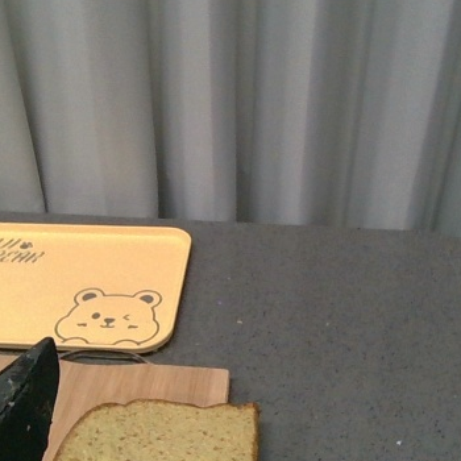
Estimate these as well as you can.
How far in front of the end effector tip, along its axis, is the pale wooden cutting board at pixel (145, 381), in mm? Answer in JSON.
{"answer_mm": 257}

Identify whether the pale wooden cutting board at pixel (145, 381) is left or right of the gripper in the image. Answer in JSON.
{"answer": "left"}

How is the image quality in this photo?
The picture is somewhat grainy and soft, but the main objects are still easy to make out.

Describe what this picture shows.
A slice of bread lies on a wooden board beside a yellow tray with a bear drawing, on a dark speckled surface in front of a grey curtain.

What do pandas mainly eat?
Bamboo

